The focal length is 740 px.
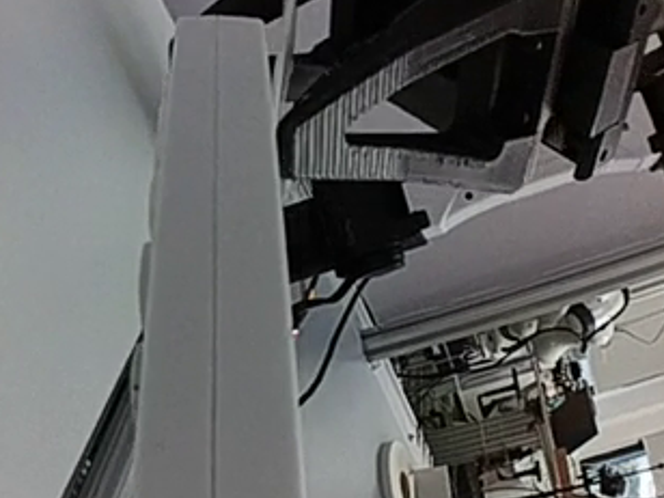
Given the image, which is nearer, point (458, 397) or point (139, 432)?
point (139, 432)

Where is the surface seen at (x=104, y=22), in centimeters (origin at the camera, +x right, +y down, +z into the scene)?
(-16.8, -17.2, 51.7)

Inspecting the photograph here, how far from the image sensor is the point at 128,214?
472 millimetres

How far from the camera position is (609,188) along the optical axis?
2.511 feet

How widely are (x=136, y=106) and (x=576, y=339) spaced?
6.193ft

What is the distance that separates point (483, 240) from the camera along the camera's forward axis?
81.3cm

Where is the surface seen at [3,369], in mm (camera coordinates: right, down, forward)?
(-152, 58, 317)

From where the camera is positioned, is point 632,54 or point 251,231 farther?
point 632,54

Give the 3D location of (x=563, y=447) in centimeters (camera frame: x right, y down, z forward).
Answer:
(101.5, 84.3, 300.6)

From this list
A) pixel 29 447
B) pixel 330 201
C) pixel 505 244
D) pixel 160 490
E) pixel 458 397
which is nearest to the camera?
pixel 160 490

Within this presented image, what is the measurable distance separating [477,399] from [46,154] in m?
3.174

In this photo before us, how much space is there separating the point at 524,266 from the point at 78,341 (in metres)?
0.571

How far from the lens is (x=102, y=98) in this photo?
1.582 ft

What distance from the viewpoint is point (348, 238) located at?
54.9 cm

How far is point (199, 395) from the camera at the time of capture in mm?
86

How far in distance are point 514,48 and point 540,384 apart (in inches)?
127.25

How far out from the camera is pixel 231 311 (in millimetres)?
95

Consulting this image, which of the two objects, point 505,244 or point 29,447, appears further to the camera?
point 505,244

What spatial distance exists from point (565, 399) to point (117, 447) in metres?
3.115

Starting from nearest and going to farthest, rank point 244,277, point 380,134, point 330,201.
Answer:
point 244,277 < point 380,134 < point 330,201

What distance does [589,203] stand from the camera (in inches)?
30.57

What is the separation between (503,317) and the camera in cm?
84.3
